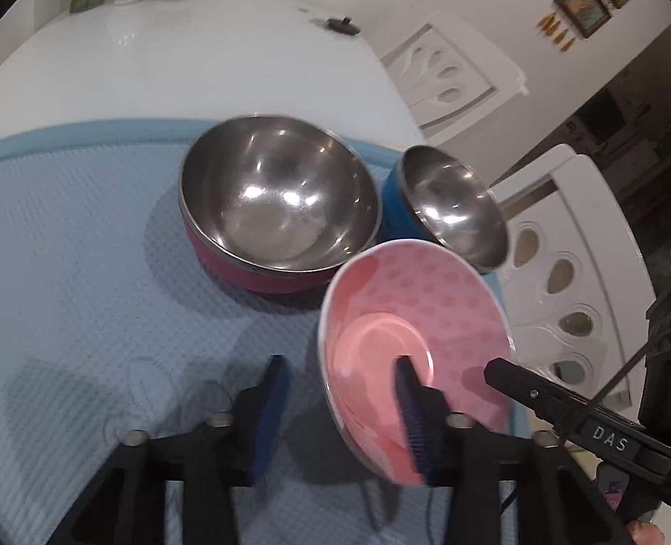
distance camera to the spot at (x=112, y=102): 20 centimeters
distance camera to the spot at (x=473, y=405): 16 centimeters
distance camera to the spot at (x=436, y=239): 18 centimeters
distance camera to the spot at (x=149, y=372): 14 centimeters
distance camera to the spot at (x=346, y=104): 33 centimeters
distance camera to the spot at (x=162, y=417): 13 centimeters
